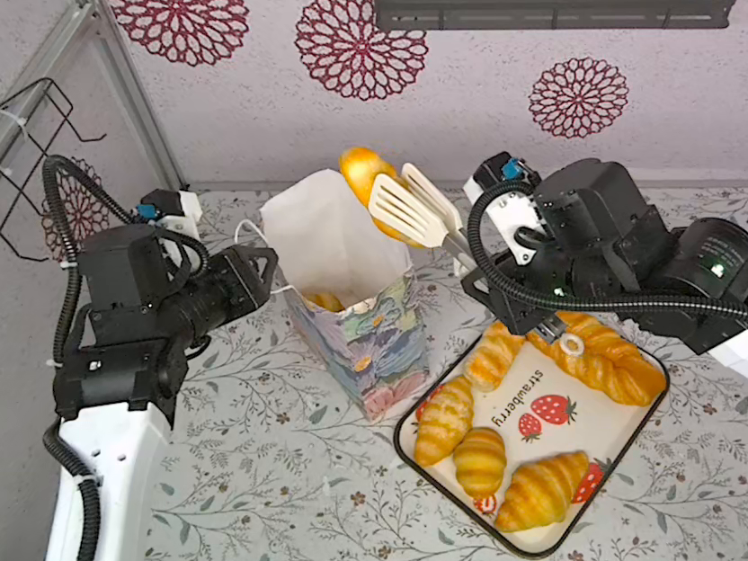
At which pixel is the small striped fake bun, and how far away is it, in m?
(479, 457), 0.870 m
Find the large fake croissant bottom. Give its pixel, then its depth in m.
(538, 494), 0.830 m
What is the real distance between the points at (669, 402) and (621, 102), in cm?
51.5
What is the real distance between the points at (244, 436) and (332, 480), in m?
0.146
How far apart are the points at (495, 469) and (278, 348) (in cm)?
38.8
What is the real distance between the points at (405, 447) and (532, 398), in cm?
19.8
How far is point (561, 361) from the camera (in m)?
0.980
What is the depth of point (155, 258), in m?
0.568
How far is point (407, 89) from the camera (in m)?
1.132
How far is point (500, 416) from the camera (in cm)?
94.8
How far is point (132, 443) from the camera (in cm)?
47.6
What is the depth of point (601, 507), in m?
0.875
